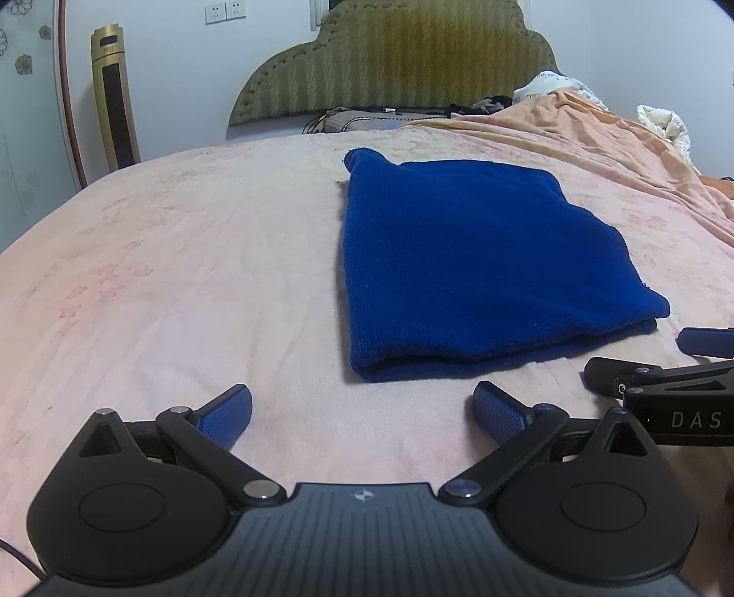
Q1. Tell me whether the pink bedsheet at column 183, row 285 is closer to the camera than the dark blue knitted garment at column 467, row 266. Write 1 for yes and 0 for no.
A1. 0

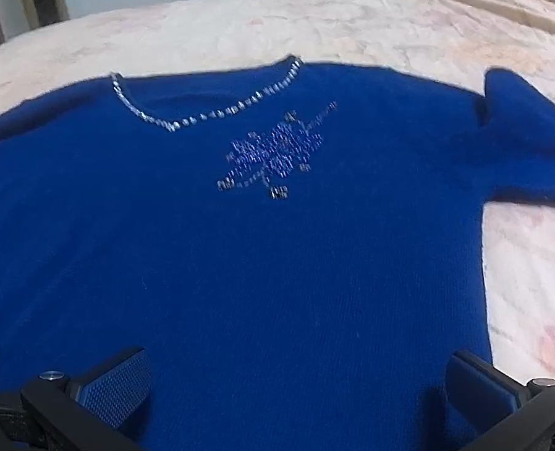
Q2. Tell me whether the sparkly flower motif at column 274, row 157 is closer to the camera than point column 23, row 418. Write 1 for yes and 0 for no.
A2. 0

